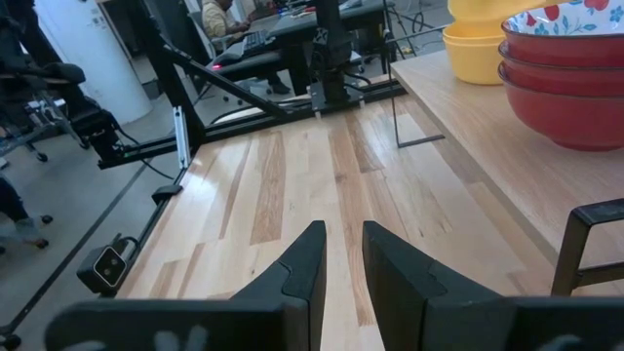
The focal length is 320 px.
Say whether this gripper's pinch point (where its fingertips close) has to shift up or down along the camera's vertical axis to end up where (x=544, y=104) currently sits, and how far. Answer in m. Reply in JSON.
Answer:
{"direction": "up", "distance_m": 0.063}

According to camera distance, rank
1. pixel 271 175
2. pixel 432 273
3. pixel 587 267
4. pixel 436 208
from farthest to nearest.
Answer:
pixel 271 175, pixel 436 208, pixel 587 267, pixel 432 273

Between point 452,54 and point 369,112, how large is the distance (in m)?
0.370

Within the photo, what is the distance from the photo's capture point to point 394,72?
465mm

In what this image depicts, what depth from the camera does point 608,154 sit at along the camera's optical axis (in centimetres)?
21.0

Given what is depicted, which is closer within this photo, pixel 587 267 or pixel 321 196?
pixel 587 267

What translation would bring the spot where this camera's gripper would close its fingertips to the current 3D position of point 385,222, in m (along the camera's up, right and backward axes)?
(-0.041, 0.085, -0.310)

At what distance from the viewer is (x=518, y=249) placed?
339 mm

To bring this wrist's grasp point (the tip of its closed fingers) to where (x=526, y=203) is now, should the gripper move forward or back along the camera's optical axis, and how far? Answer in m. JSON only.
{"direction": "forward", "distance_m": 0.086}

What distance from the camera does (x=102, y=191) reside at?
8.726 ft

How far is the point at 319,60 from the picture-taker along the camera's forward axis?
0.694 meters

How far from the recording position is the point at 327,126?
2.310ft

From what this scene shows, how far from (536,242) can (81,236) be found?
2.665m

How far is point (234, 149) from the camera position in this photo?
0.723 metres

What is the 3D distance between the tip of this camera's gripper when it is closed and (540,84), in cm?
16.7

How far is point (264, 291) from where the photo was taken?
61 millimetres

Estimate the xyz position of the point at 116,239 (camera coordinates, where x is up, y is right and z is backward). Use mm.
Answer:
(-91, -291, -464)

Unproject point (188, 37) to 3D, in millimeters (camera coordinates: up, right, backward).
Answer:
(1518, -1347, -3396)

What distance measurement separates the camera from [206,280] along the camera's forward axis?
410mm

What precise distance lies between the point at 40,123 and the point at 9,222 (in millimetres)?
1614

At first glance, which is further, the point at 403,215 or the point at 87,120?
the point at 87,120

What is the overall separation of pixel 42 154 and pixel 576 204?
4896mm

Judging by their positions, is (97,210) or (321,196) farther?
(97,210)

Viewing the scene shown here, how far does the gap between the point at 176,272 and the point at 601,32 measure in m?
0.506

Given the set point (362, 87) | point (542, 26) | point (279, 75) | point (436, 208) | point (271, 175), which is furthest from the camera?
point (279, 75)

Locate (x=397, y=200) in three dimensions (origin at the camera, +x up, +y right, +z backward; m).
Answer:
(-0.032, 0.119, -0.450)

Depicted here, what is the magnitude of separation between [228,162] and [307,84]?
0.651 metres
